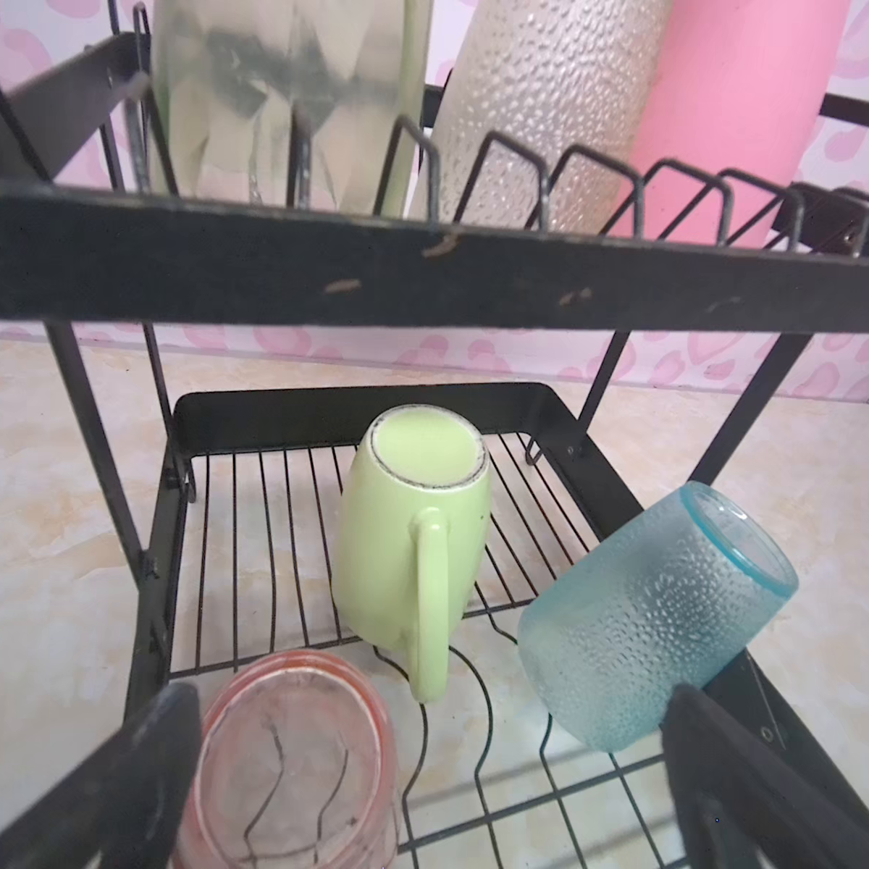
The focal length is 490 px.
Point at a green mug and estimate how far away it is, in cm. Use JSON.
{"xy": [417, 493], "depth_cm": 20.6}
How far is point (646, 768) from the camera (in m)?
0.247
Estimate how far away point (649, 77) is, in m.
0.153
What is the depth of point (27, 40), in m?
0.353
